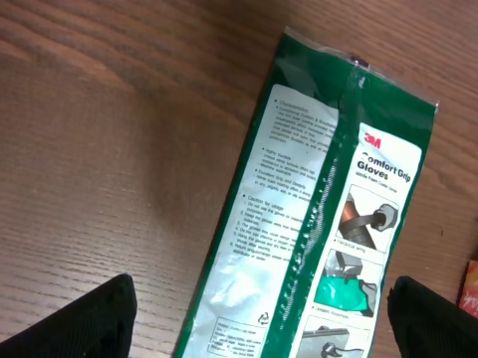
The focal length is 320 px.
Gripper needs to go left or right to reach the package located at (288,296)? Right
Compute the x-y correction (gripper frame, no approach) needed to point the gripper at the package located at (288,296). 19 mm right, then 94 mm down
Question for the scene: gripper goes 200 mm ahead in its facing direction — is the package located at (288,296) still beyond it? No
